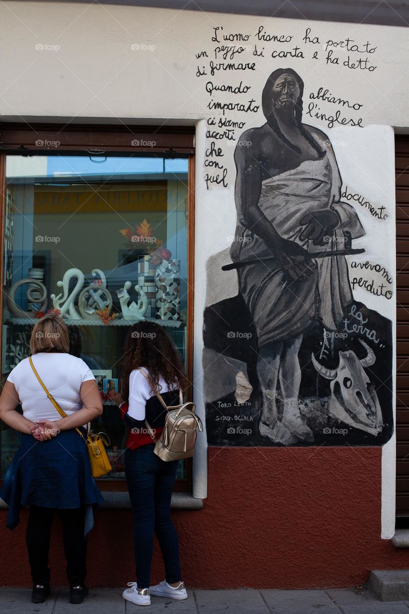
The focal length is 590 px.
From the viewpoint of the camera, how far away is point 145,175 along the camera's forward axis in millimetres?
4977

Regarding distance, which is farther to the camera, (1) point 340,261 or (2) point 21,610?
(1) point 340,261

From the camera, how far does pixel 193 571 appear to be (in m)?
4.50

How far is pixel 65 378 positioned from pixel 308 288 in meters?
2.00

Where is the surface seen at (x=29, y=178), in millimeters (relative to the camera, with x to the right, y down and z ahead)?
(-1453, -1069, 4938)

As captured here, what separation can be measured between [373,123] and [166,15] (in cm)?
187

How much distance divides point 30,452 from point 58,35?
126 inches

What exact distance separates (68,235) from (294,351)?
6.82 feet

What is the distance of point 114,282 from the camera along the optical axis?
4.93m

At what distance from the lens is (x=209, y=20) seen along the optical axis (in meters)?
4.77

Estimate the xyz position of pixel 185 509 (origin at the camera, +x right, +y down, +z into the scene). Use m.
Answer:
(-0.14, 1.53, 4.50)

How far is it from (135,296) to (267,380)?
50.6 inches

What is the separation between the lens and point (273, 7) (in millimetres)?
4793

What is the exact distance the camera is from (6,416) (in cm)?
410

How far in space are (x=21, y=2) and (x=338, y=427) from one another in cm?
417

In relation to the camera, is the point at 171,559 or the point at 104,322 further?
the point at 104,322

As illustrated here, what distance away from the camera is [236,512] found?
4527 millimetres

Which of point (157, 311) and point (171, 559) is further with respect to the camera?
point (157, 311)

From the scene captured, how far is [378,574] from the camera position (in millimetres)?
4465

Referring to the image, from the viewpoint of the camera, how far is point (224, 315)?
467 cm

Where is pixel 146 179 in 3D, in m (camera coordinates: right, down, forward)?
(-0.49, -1.07, 4.98)
